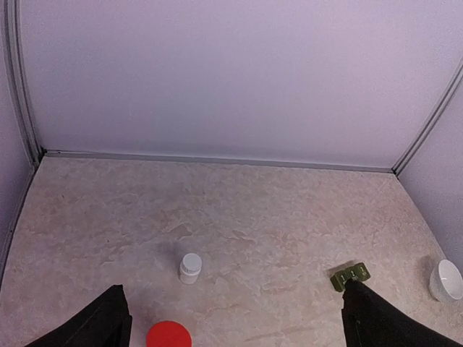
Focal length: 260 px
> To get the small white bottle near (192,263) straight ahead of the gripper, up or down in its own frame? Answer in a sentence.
To aim directly at the small white bottle near (192,263), the end effector must shift, in its own frame, down.
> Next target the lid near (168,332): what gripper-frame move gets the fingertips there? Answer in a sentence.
I'd say 7.2 cm to the left, 17.7 cm down and 7.6 cm forward.
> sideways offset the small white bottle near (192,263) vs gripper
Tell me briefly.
6.0 cm to the left, more or less.
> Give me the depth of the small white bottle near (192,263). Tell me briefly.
Around 36.3 cm.
